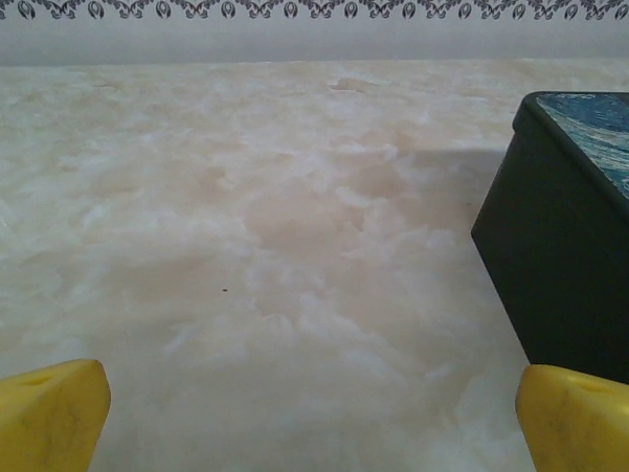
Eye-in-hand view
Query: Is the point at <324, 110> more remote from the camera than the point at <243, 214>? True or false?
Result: True
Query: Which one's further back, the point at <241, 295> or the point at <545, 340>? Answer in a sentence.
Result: It would be the point at <241, 295>.
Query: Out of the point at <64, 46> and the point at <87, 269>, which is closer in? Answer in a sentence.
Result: The point at <87, 269> is closest.
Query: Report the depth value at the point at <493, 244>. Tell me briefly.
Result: Depth: 21.8 cm.
